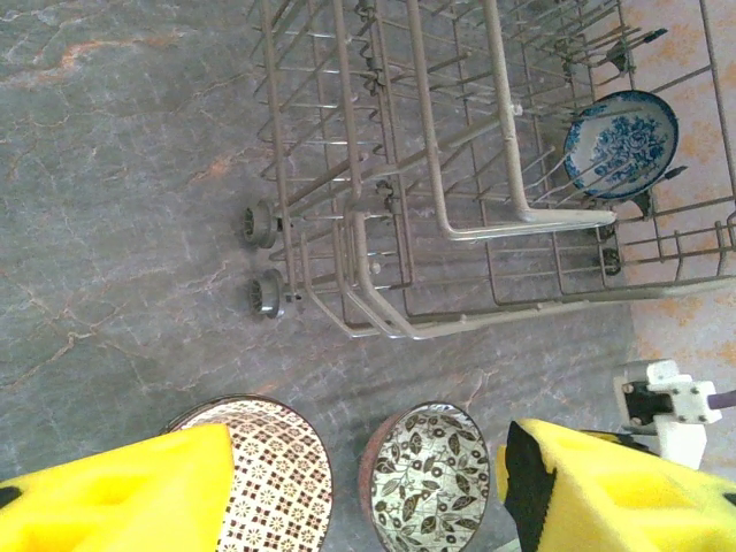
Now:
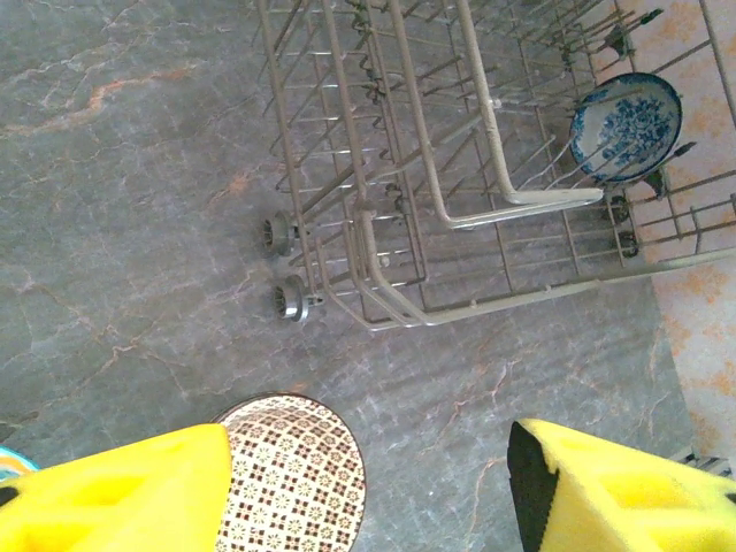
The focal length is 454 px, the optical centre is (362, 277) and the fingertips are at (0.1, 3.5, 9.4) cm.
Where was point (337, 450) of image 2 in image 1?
[305, 459]
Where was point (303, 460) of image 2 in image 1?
[267, 466]
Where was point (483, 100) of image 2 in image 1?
[504, 104]
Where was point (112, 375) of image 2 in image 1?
[65, 364]
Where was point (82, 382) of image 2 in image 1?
[30, 369]
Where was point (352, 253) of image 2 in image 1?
[340, 254]
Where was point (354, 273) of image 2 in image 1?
[340, 275]
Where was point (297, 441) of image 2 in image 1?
[263, 445]
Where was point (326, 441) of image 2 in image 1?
[294, 448]
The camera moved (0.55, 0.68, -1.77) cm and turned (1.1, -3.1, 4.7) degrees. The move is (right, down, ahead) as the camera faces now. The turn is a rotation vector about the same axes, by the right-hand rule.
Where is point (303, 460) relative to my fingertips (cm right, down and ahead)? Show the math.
In image 1: (267, 466)
Lens distortion: small
Corrected for the turn = (267, 466) rotated by (-1.1, 3.1, -4.7) degrees = (308, 481)
Disparity in y = 481 - 460 = 21 px
Pixels from centre = 481 - 277 = 204 px
Depth = (focal length * move down - pixels from centre * move ahead) / disparity = (454 * 0.68 - 204 * (-1.77)) / 21 = (308.72 - (-361.08)) / 21 = 669.8 / 21 = 31.9 cm
Right of the camera: about -4.2 cm
Down from the camera: about 13.0 cm
Offset = (right, down, depth) - fingertips = (-4.2, 13.0, 31.9) - (0.1, 3.5, 9.4) = (-4.3, 9.5, 22.5) cm
Would closing now pinch that exact spot? no
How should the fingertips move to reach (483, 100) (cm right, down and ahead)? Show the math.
In image 1: (504, 104)
Lens distortion: small
Corrected for the turn = (504, 104) rotated by (-1.1, 3.1, -4.7) degrees = (516, 99)
Disparity in x = 516 - 483 = 33 px
Pixels from centre = 516 - 362 = 154 px
Depth = (focal length * move right - pixels from centre * move ahead) / disparity = (454 * 0.55 - 154 * (-1.77)) / 33 = (249.7 - (-272.58)) / 33 = 522.28 / 33 = 15.8 cm
Right of the camera = (x - centre x) * depth / focal length = (483 - 362) * 15.8 / 454 = 4.2 cm
Down from the camera = (y - centre y) * depth / focal length = (100 - 277) * 15.8 / 454 = -6.2 cm
Offset = (right, down, depth) - fingertips = (4.2, -6.2, 15.8) - (0.1, 3.5, 9.4) = (4.1, -9.7, 6.4) cm
Would closing now pinch that exact spot? no
